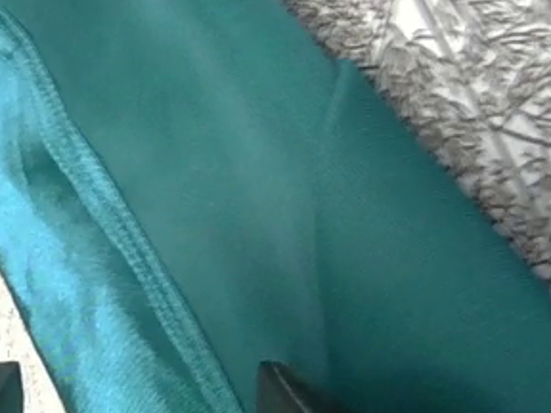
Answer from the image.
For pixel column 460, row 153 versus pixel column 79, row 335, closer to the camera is pixel column 460, row 153.
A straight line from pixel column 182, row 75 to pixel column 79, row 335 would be 9.4 centimeters long.
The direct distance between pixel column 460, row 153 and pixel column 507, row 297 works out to 2.4 centimeters.
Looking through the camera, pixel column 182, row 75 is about 16.4 centimeters away.
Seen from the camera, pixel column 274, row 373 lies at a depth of 13.6 centimeters.
